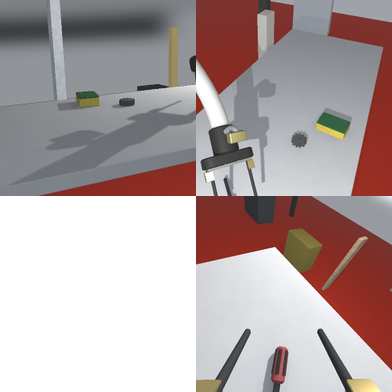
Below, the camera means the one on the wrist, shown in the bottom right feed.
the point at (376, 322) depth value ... 1.53 meters
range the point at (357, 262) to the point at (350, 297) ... 0.98 meters
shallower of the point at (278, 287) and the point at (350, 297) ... The point at (278, 287)
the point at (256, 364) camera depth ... 0.18 meters
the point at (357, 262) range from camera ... 2.29 meters
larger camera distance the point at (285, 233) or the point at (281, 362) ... The point at (285, 233)
